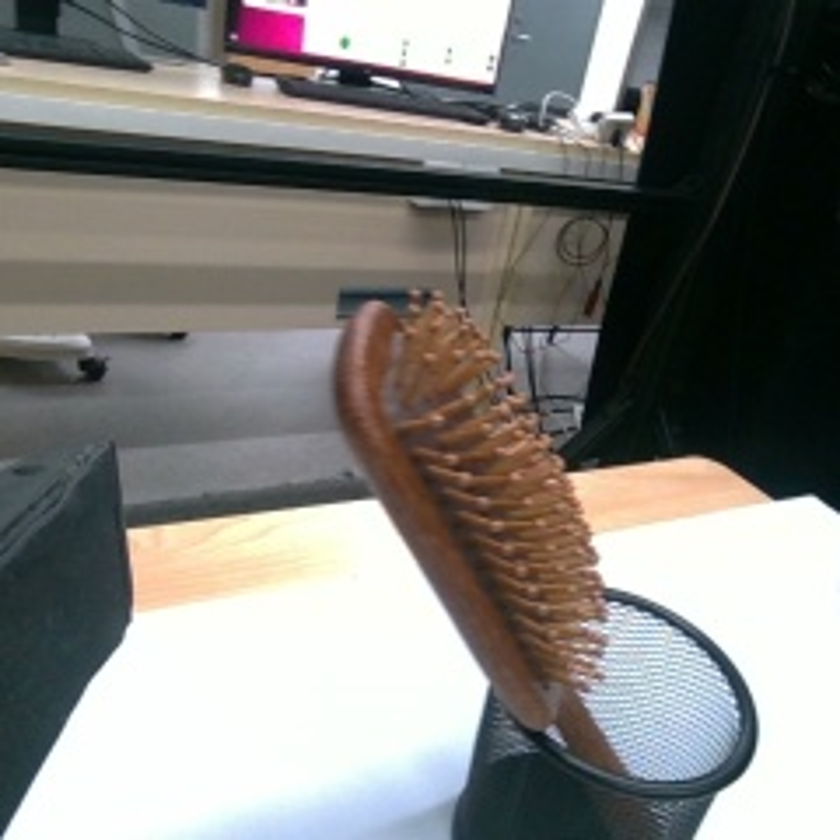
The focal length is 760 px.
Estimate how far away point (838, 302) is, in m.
1.363
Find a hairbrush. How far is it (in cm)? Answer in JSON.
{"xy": [463, 470], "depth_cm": 18.7}
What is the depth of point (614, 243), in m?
1.729
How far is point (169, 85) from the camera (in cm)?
131.3
